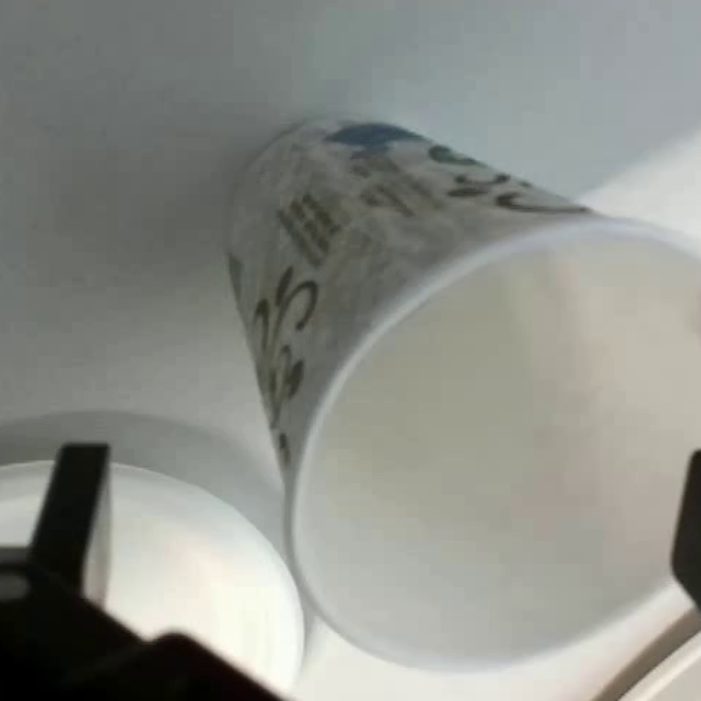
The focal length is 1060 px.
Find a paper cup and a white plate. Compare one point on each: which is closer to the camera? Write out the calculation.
Paper cup: at (505, 499), depth ≈ 21.3 cm
White plate: at (204, 586), depth ≈ 32.1 cm
Comparison: 21.3 < 32.1
Closer: paper cup
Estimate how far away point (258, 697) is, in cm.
9.0
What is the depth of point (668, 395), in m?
0.194
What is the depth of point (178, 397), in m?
0.293
